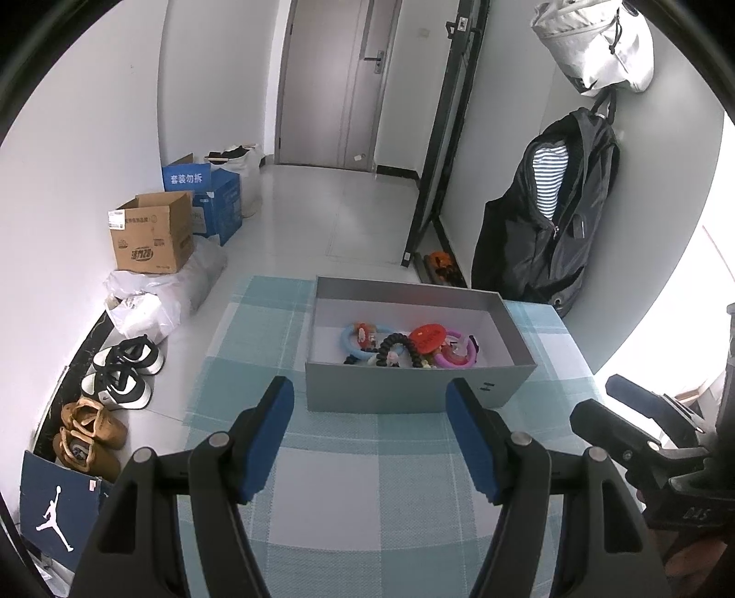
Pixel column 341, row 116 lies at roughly 6 feet from the camera.
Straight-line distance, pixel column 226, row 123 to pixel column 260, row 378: 6 feet.
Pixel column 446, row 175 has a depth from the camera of 4 feet.
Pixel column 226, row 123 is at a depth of 4 feet.
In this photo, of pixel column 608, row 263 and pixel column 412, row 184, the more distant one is pixel column 412, row 184.
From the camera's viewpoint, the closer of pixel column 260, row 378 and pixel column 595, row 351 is pixel column 260, row 378.
